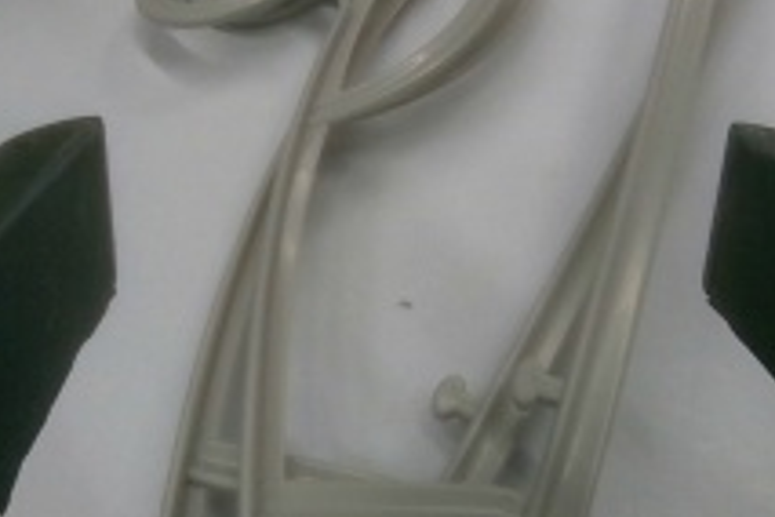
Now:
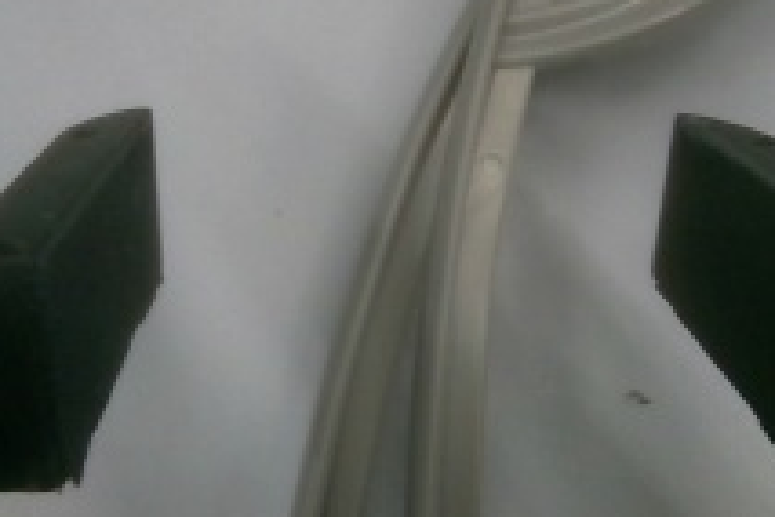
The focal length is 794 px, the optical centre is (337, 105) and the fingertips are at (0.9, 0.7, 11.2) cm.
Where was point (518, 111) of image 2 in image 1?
[320, 143]
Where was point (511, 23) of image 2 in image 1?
[316, 105]
